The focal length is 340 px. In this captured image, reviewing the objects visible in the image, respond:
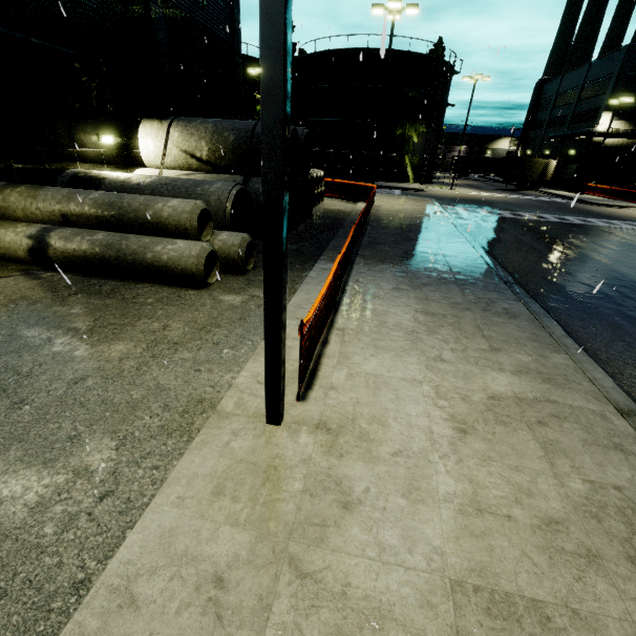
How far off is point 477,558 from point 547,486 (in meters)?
1.21

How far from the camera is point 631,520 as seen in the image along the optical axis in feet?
9.93

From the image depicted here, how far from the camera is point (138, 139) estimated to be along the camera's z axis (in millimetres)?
13419

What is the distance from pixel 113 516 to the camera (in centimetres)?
293

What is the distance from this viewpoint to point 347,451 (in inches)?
139

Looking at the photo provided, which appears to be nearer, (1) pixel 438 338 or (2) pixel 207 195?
(1) pixel 438 338

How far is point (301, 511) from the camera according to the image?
2.92 meters

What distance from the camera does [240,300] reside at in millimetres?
7173

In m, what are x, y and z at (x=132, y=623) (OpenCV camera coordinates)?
(-1.20, 1.99, 2.18)

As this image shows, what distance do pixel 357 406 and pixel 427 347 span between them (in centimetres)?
202

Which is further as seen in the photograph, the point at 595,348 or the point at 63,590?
the point at 595,348

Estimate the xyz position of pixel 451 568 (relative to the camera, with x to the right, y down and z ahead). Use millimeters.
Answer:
(1036, 1938, 2581)

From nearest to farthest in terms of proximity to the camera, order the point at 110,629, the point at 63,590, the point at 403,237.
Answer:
the point at 110,629 < the point at 63,590 < the point at 403,237

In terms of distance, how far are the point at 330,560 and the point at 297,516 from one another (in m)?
0.43

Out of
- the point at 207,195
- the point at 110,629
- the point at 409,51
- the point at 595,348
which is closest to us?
the point at 110,629

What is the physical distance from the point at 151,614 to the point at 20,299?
6845 mm

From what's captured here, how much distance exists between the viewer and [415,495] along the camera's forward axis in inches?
123

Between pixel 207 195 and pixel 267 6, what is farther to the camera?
pixel 207 195

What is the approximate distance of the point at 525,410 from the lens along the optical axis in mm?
4287

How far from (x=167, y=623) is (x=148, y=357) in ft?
11.9

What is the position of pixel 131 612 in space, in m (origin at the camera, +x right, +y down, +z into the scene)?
(-1.24, 1.96, 2.23)

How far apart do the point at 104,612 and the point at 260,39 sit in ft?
13.0

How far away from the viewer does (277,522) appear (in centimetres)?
283
